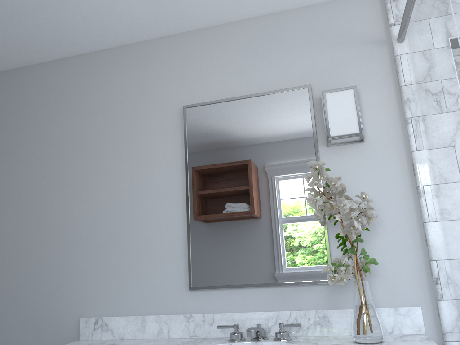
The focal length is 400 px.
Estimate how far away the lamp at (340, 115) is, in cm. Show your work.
Edges: (338, 88), (346, 143)
Real span ≈ 26.9 cm
Span in pixels = √((346 - 338)² + (143 - 88)²) = 56 px
Depth = focal length × real span / span in pixels = 400 × 26.9 / 56 = 192.1 cm
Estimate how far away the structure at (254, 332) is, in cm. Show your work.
Edges: (218, 328), (301, 326)
Real span ≈ 36.8 cm
Span in pixels = √((301 - 218)² + (328 - 326)²) = 83 px
Depth = focal length × real span / span in pixels = 400 × 36.8 / 83 = 177.3 cm
